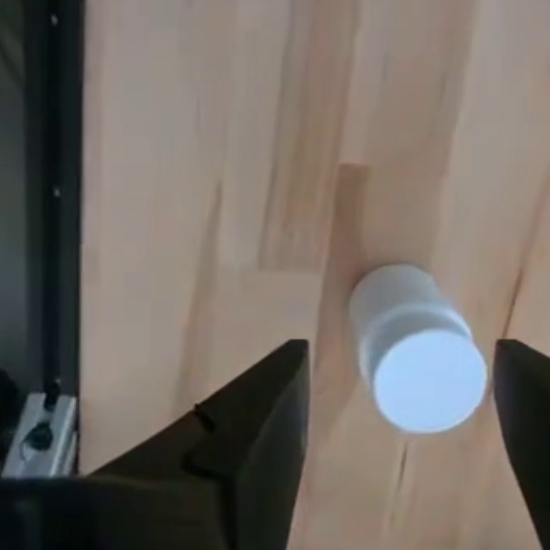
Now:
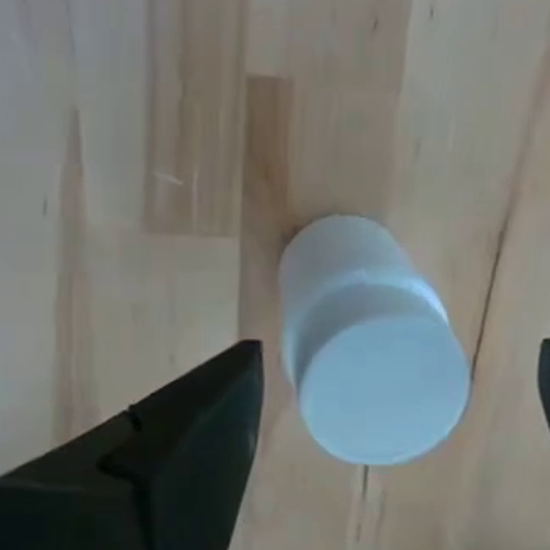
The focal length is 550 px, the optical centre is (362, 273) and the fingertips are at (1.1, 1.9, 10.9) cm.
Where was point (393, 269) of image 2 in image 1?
[434, 303]
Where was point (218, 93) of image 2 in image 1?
[318, 174]
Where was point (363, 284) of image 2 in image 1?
[411, 313]
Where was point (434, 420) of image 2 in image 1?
[460, 405]
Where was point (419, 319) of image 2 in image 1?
[451, 336]
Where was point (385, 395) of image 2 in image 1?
[431, 383]
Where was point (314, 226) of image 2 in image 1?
[378, 271]
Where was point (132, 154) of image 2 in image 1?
[255, 215]
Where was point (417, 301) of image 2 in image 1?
[455, 323]
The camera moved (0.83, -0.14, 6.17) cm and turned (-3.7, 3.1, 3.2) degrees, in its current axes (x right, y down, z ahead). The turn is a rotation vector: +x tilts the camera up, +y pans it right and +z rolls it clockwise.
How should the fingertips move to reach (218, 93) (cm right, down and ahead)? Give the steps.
In image 1: (318, 174)
Lens distortion: small
Corrected for the turn = (318, 174) rotated by (3.7, -3.1, -3.2) degrees = (280, 140)
Disparity in x = 280 − 218 = 62 px
Pixels from centre = 280 − 362 = -82 px
Depth = (focal length × move right − pixels from centre × move ahead) ÷ disparity = (550 × 0.83 − (-82) × 6.17) ÷ 62 = (456.5 − (-505.94)) ÷ 62 = 962.44 ÷ 62 = 15.5 cm
Right of the camera = (x − centre x) × depth ÷ focal length = (218 − 362) × 15.5 ÷ 550 = -4.1 cm
Down from the camera = (y − centre y) × depth ÷ focal length = (93 − 273) × 15.5 ÷ 550 = -5.1 cm
From the fingertips = (right, down, depth) − fingertips = (-4.1, -5.1, 15.5) − (1.1, 1.9, 10.9) = (-5.2, -7.0, 4.6) cm
Between the fingers? no
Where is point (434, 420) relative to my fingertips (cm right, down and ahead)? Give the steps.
In image 1: (460, 405)
Lens distortion: small
Corrected for the turn = (460, 405) rotated by (3.7, -3.1, -3.2) degrees = (435, 362)
Disparity in y = 362 − 420 = -58 px
Pixels from centre = 362 − 273 = 89 px
Depth = (focal length × move down − pixels from centre × move ahead) ÷ disparity = (550 × (-0.14) − 89 × 6.17) ÷ (-58) = (-77 − 549.13) ÷ (-58) = -626.13 ÷ (-58) = 10.8 cm
Right of the camera = (x − centre x) × depth ÷ focal length = (434 − 362) × 10.8 ÷ 550 = 1.4 cm
Down from the camera = (y − centre y) × depth ÷ focal length = (420 − 273) × 10.8 ÷ 550 = 2.9 cm
From the fingertips = (right, down, depth) − fingertips = (1.4, 2.9, 10.8) − (1.1, 1.9, 10.9) = (0.3, 1.0, -0.1) cm
Between the fingers? yes
